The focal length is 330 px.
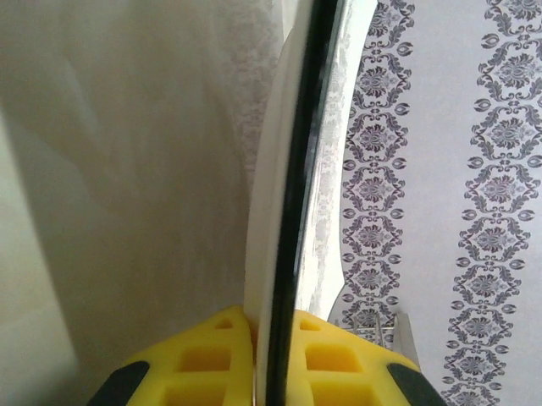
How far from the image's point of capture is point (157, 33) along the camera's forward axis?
3.59 inches

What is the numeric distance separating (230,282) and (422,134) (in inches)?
11.91

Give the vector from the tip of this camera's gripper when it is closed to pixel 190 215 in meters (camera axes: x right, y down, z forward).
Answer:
(-0.026, -0.031, 0.016)

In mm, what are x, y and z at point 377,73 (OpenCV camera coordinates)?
(118, -140, 350)

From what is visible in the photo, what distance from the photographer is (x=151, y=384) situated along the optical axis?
5.7 cm

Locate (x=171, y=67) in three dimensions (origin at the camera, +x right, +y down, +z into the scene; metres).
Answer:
(-0.028, -0.041, 0.098)

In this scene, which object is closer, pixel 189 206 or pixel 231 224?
pixel 189 206

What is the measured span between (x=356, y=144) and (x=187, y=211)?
0.306 m

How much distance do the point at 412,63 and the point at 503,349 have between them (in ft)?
1.203

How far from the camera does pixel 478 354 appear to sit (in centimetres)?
42.3

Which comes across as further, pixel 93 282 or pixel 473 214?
pixel 473 214

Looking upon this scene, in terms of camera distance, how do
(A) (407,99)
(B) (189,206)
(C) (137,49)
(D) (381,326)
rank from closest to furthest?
(C) (137,49)
(B) (189,206)
(A) (407,99)
(D) (381,326)

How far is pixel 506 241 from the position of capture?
1.221ft

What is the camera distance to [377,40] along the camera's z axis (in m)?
0.340

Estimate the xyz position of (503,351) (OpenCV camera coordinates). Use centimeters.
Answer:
(29.9, 18.3, 41.4)

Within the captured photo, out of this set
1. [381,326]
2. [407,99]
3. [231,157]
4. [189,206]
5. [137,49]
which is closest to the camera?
[137,49]

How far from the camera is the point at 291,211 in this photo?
0.147 ft

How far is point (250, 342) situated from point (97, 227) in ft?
0.135

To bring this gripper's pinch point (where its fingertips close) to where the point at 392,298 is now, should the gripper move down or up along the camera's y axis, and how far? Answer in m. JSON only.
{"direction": "down", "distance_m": 0.085}

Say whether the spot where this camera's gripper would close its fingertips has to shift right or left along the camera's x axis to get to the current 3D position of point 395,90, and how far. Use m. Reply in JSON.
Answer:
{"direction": "right", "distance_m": 0.137}

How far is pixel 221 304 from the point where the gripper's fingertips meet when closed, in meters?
0.046

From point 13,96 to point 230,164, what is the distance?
9.5 centimetres

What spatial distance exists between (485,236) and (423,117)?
0.154 meters

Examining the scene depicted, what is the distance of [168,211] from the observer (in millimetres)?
98

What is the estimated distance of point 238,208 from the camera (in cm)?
15.5

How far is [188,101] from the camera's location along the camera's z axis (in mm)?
108

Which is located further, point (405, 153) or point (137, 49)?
point (405, 153)
